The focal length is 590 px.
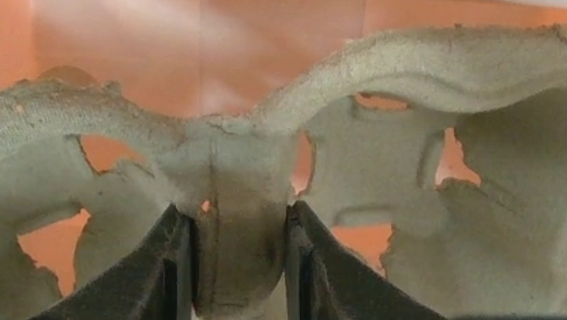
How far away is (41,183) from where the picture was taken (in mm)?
157

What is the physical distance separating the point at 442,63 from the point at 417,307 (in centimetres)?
6.5

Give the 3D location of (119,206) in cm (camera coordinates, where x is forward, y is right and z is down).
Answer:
(16.2, -4.6, 1.3)

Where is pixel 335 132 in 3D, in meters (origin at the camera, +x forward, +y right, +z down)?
(0.149, 0.013, -0.007)

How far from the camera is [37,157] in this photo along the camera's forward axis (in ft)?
0.497

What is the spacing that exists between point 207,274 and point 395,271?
5.7 cm

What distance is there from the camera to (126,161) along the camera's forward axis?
15.0 cm

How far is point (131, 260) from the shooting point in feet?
0.328

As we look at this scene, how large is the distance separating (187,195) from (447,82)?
0.063 m

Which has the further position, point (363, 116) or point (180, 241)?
point (363, 116)

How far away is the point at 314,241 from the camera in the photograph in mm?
112

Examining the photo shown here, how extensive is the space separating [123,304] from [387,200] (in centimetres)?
9.3

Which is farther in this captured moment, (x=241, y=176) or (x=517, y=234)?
(x=517, y=234)

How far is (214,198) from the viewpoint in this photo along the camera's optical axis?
0.132 m

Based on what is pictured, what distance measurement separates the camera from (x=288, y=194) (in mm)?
140

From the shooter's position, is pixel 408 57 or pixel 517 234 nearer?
pixel 408 57

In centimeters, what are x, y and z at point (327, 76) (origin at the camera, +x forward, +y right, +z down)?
(12.5, 0.9, -1.8)

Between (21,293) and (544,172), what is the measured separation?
0.149 m

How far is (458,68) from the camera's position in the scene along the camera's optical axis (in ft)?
0.428

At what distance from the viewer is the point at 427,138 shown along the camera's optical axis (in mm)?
152
